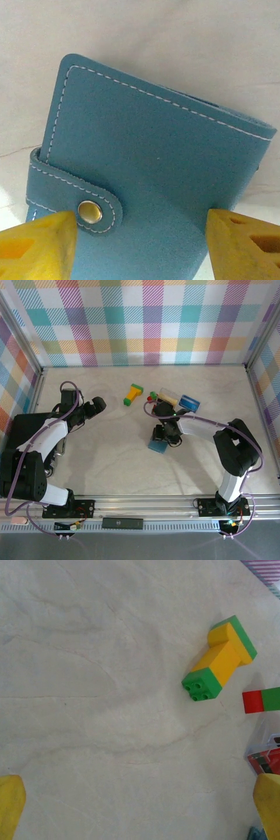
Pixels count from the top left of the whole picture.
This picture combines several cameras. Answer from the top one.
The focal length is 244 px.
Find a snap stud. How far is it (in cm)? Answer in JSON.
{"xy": [90, 211], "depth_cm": 9.4}
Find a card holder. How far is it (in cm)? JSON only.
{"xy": [152, 150], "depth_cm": 8.6}
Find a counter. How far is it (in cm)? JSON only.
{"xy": [127, 32], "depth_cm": 9.1}
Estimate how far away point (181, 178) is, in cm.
8.6
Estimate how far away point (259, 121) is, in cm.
8.7
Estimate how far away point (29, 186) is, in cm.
10.0
